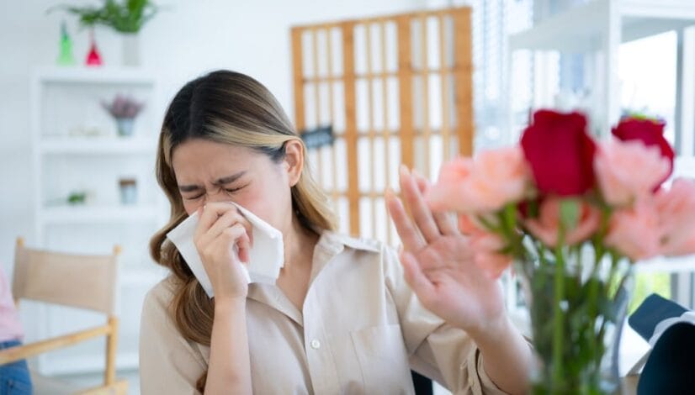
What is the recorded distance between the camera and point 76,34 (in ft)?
10.9

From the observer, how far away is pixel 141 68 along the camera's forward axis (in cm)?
307

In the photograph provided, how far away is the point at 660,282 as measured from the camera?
2004 mm

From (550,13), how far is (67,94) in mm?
2676

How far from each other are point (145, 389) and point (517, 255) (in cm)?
85

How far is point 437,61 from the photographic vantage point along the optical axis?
3453mm

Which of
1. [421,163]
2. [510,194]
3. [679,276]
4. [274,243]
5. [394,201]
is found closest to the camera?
[510,194]

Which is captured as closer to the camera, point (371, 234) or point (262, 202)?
point (262, 202)

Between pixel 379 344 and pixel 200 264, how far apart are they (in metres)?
0.39

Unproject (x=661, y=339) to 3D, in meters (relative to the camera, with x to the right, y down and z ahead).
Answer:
(0.44, 0.20, 0.79)

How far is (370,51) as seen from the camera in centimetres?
297

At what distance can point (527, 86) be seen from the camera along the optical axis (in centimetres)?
274

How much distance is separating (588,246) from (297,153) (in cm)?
80

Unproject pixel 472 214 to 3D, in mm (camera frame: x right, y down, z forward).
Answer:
(108, 15, 492)

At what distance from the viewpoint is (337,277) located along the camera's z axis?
1.22 m

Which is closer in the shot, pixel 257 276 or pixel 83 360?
pixel 257 276

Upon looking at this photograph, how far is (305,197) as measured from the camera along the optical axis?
1.30 metres

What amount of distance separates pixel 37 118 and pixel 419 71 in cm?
198

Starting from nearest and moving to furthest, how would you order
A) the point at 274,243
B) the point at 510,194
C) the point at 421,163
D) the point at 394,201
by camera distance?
the point at 510,194
the point at 394,201
the point at 274,243
the point at 421,163

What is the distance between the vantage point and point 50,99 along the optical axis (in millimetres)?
3311

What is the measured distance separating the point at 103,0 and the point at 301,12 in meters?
1.15

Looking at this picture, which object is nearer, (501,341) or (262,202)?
(501,341)

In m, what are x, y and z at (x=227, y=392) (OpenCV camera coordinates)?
(-0.21, 0.33, 0.98)
